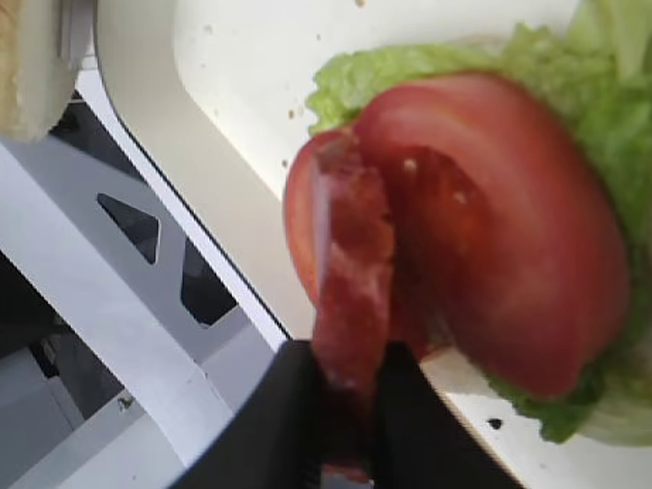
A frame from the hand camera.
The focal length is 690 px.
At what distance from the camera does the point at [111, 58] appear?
Somewhere near 0.240 meters.
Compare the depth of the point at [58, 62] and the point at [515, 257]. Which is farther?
The point at [58, 62] is deeper.
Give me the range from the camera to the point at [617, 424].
I'd say 0.140 meters.
